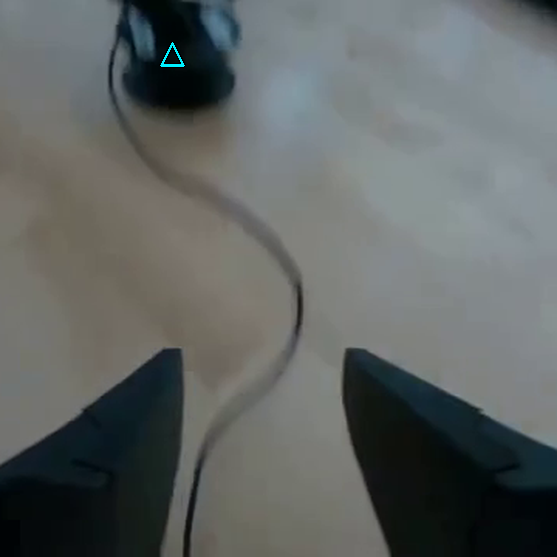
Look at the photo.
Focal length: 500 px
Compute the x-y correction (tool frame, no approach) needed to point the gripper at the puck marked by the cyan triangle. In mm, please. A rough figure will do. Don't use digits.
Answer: Left: thirty-eight millimetres, then up: seventy-four millimetres.
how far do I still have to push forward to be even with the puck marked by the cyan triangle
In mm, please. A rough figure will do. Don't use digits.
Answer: One hundred ninety-seven millimetres.
